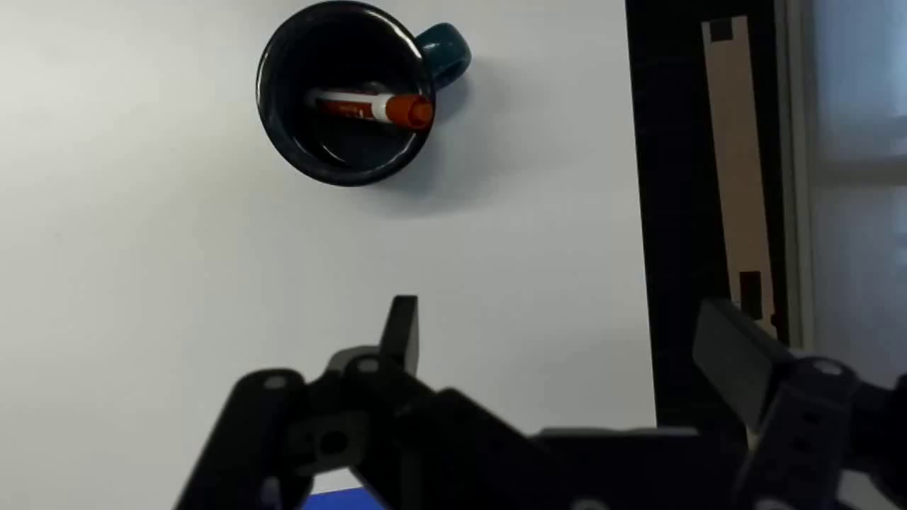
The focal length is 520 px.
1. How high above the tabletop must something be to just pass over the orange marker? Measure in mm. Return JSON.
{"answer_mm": 113}
